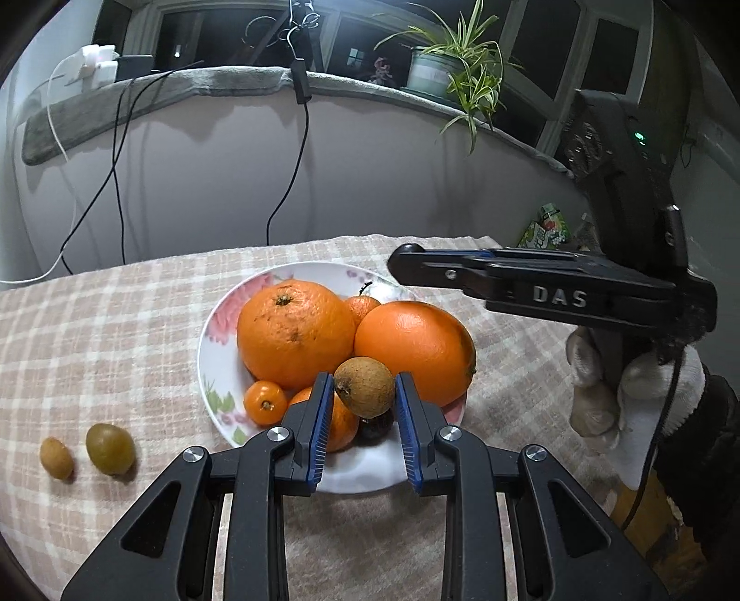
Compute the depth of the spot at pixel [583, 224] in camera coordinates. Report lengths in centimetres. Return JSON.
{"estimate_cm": 84.0}
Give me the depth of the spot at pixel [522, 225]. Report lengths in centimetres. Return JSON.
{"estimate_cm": 71.6}
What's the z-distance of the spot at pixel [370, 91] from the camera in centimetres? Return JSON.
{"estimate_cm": 33.0}
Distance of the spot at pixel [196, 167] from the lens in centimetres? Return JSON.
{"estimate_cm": 31.6}
